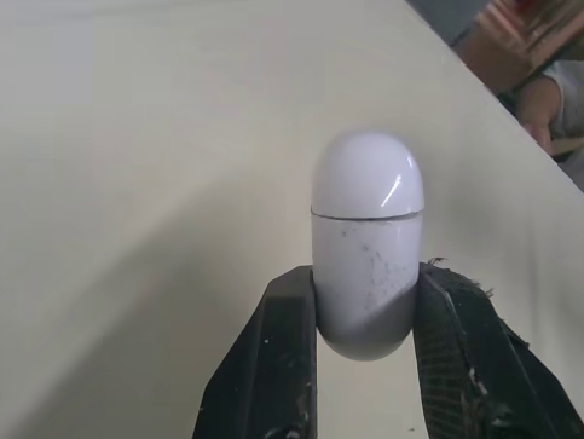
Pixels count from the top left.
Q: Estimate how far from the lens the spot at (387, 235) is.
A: 79 millimeters
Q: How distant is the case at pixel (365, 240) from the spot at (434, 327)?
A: 18 millimeters
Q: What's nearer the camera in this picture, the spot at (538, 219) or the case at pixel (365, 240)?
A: The case at pixel (365, 240)
